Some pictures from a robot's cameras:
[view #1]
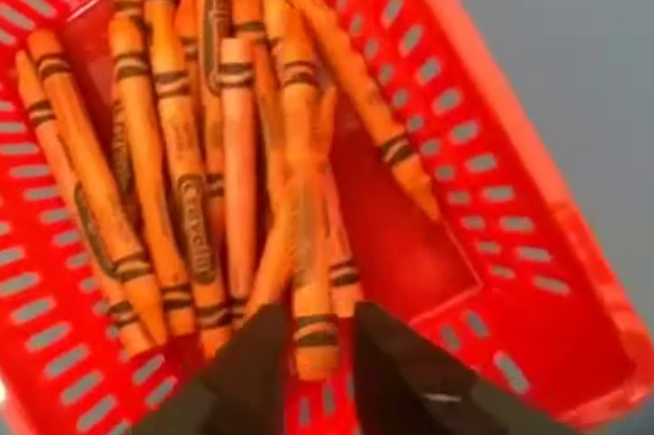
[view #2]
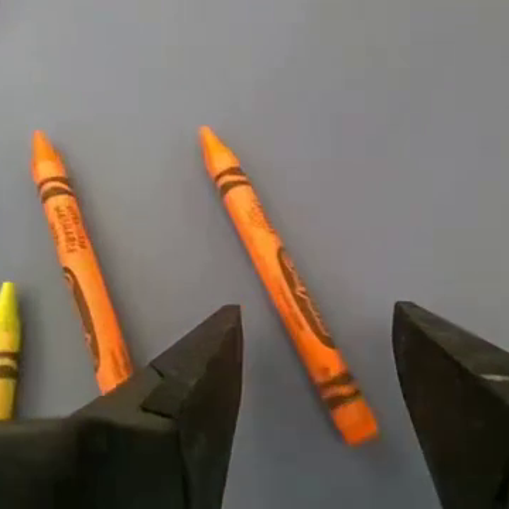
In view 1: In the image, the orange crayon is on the left.
